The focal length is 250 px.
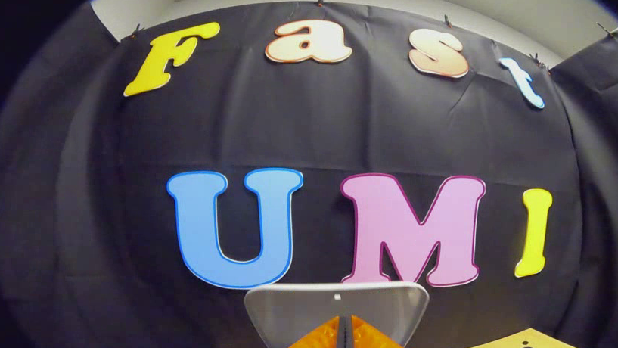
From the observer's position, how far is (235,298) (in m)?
0.507

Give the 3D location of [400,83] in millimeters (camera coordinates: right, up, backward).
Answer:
(228, 282, -574)

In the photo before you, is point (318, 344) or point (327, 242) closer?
point (318, 344)

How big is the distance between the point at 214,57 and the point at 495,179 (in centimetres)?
88.2

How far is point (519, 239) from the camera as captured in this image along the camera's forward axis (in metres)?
0.460

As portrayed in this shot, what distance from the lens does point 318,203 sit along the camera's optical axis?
529 mm

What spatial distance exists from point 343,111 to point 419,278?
1.622 feet

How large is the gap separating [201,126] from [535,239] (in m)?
0.992

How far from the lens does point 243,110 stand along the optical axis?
577mm

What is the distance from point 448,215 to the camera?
495mm

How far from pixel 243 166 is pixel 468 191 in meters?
0.541

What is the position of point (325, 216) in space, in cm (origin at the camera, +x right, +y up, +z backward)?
(3.6, -10.6, -52.3)

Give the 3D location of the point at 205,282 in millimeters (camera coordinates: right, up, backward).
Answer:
(-274, -293, -517)

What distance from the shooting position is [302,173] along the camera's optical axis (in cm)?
54.1

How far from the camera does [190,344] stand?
50.1 centimetres

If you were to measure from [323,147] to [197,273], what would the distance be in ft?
1.527

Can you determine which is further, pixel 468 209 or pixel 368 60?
pixel 368 60

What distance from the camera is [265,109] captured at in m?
0.577

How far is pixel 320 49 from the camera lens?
2.017 feet

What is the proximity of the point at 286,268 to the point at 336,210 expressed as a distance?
188 millimetres
